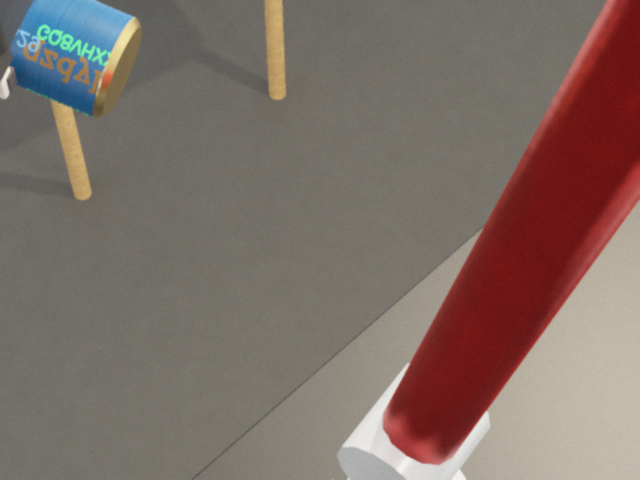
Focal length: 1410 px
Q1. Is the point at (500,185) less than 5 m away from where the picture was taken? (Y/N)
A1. Y

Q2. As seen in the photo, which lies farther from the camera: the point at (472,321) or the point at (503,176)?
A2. point at (503,176)

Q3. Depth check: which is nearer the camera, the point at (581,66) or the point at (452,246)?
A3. point at (581,66)

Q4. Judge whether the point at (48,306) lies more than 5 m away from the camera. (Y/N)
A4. N

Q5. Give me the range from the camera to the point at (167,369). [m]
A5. 2.11

